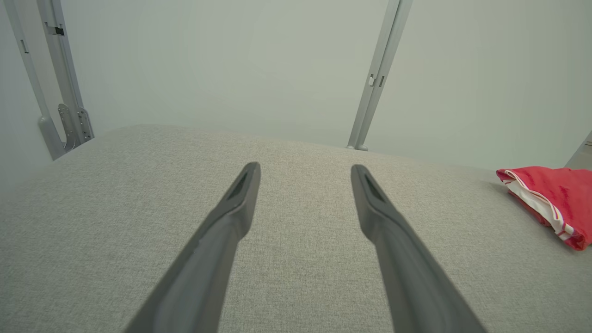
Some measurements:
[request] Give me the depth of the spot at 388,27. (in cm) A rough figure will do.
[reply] Approximately 65 centimeters.
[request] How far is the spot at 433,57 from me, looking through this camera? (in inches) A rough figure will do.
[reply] Approximately 27 inches.
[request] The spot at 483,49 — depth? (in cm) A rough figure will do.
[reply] Approximately 68 centimeters.
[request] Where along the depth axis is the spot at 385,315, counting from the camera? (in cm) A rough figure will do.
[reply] Approximately 21 centimeters.
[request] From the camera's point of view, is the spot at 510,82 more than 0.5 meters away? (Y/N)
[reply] Y.
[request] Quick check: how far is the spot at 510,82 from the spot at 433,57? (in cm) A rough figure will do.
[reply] Approximately 30 centimeters.
